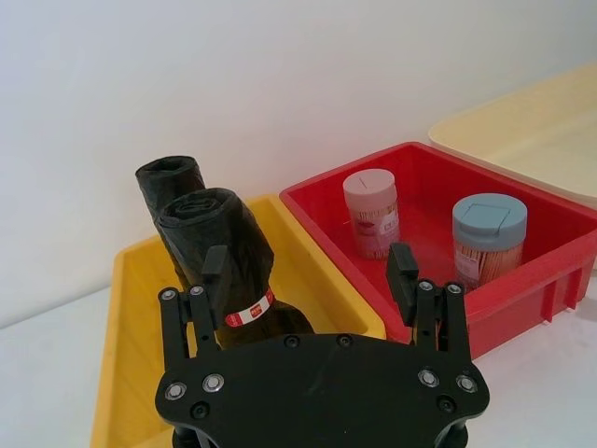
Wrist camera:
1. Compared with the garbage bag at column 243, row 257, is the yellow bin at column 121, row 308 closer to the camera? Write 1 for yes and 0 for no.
0
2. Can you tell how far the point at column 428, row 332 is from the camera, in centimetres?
13.6cm
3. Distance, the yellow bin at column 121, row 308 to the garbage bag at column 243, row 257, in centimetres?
18.2cm
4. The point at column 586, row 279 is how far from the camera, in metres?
0.280m
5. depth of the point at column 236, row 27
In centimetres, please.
38.0cm
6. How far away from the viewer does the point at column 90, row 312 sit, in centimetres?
43.4cm
